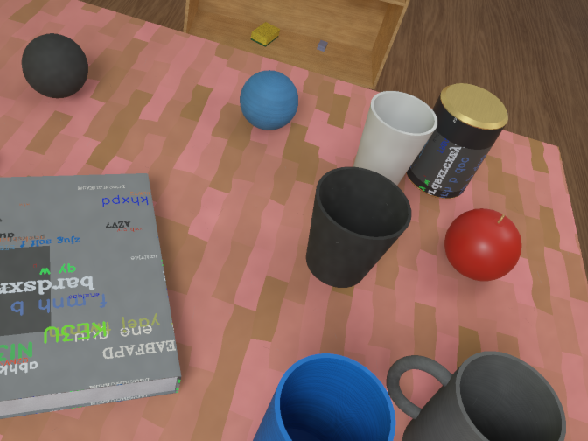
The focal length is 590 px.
As the crow flies, the spot at pixel (171, 32) to the book @ (66, 297) is 447 millimeters.
The z-distance from the camera to the spot at pixel (150, 241) is 502 millimeters.
The book @ (66, 297) is at a depth of 448 millimeters.
